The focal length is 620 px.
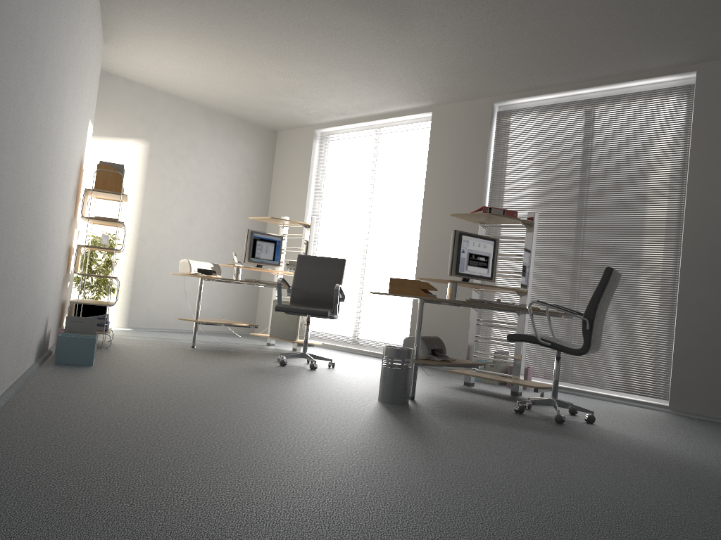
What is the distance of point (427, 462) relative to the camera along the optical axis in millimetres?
2677

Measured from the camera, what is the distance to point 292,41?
5812mm

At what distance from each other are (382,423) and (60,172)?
8.92ft

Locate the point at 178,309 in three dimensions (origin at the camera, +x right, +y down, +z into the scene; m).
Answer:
(-2.36, 0.51, 8.10)

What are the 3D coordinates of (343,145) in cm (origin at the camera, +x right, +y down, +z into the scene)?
(-23, -166, 829)

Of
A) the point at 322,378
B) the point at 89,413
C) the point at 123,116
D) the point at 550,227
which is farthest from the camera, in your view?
the point at 123,116

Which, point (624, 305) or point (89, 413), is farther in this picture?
point (624, 305)

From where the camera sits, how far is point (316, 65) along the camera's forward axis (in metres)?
6.35

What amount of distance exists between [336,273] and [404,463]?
3525 millimetres

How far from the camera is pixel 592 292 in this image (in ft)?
19.2

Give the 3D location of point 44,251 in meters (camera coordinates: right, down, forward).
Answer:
(-1.95, -0.11, 3.84)

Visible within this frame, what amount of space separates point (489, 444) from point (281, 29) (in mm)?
4109

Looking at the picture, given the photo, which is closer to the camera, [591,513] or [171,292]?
[591,513]

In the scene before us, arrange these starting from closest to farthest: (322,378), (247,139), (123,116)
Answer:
(322,378) < (123,116) < (247,139)

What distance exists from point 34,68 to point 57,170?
1.35 meters

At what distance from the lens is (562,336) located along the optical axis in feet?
19.7

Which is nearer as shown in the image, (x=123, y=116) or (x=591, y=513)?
(x=591, y=513)

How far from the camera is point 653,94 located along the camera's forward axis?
5.66 metres

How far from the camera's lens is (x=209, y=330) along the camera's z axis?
8451mm

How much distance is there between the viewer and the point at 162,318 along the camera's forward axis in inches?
312

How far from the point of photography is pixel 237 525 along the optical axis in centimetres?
174

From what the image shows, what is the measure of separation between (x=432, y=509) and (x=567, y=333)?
4.27m

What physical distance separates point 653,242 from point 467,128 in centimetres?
238
